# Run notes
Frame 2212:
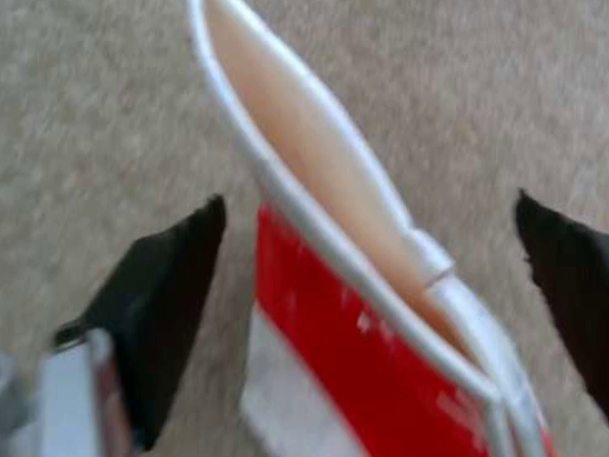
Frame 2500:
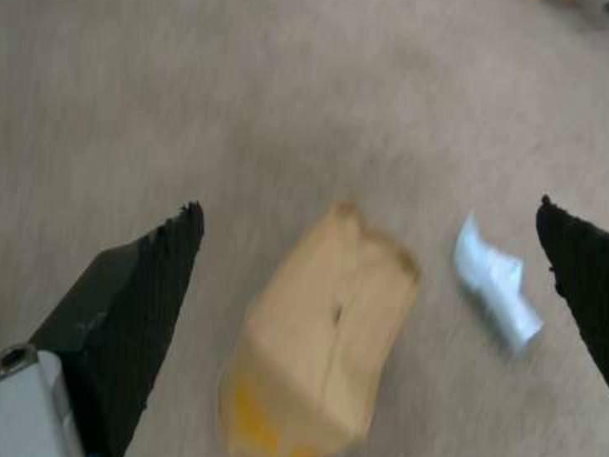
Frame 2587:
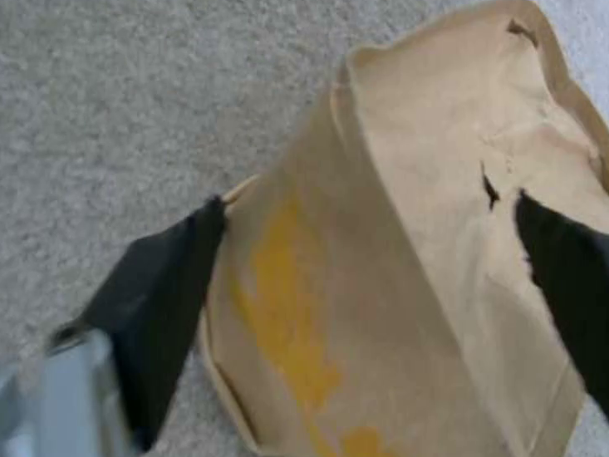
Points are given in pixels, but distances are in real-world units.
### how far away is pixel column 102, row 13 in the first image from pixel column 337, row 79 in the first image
Straight line: 111 millimeters.

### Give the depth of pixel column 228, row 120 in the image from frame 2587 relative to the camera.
It's about 163 millimeters away.

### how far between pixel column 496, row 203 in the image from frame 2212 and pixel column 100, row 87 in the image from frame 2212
177 millimeters or so.

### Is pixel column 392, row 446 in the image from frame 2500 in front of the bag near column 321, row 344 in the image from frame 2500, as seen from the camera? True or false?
false

